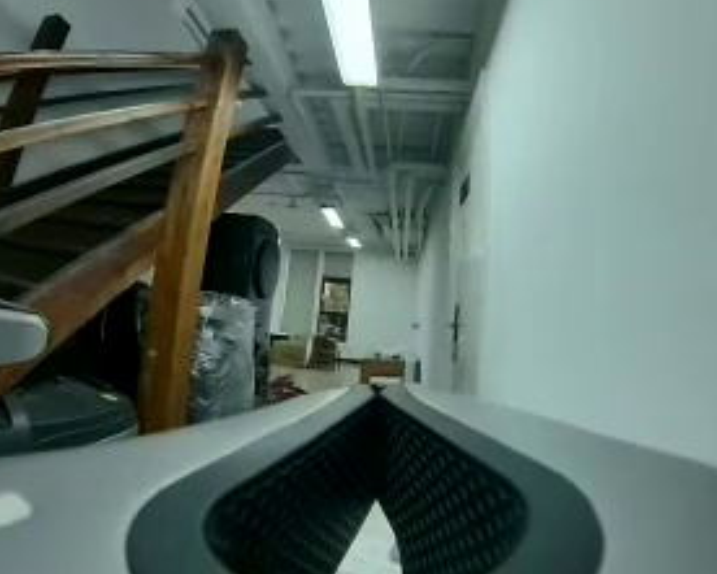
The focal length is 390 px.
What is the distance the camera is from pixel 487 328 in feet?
4.512

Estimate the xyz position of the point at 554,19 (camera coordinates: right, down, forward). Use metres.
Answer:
(0.437, -0.575, 0.678)

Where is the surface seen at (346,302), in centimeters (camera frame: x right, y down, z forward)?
(-13.8, 18.6, 468.4)

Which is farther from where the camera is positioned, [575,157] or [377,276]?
[377,276]

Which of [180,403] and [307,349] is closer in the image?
[180,403]

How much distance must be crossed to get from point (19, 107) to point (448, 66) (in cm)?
253.5

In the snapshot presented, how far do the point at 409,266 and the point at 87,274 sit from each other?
369.6cm

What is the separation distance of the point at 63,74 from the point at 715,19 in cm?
309.8

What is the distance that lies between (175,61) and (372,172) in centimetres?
207.1

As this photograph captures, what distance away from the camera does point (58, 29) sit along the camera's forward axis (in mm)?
1762

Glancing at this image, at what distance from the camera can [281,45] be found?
189.7cm

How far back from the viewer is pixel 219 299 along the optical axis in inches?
80.01

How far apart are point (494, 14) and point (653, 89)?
117.6 cm

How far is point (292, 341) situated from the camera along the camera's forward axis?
458.4 centimetres

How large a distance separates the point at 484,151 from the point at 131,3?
256.7cm

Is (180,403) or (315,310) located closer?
(180,403)

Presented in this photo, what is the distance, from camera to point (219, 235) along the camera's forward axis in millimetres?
2836

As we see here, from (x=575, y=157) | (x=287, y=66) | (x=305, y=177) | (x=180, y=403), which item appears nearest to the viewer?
(x=575, y=157)

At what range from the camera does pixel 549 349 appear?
2.586 ft

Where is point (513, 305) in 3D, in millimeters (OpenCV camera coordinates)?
(431, 61, 1073)

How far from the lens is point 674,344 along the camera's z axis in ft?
1.260

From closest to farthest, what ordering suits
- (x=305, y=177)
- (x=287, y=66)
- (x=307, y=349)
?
(x=287, y=66) → (x=305, y=177) → (x=307, y=349)

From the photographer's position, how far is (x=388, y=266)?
455.2 cm
